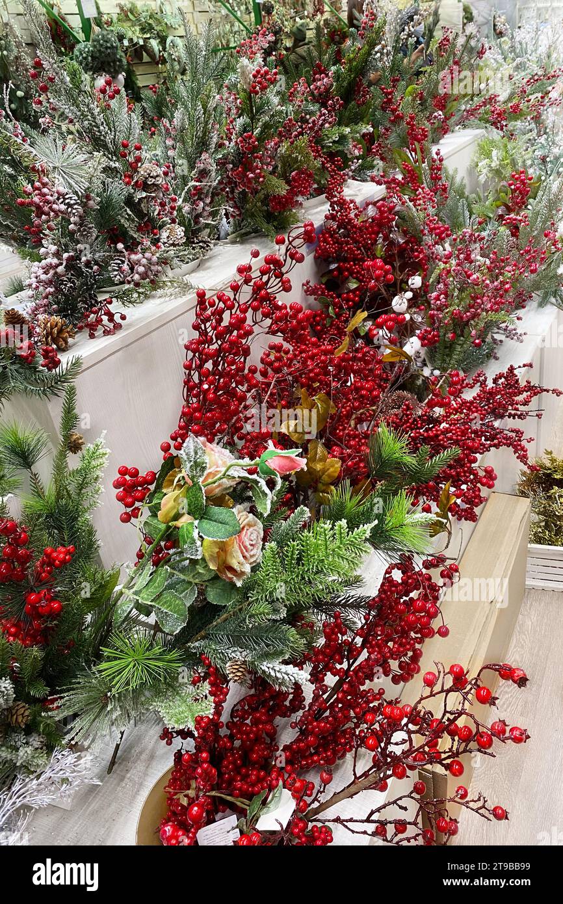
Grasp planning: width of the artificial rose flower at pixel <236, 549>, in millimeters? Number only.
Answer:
67
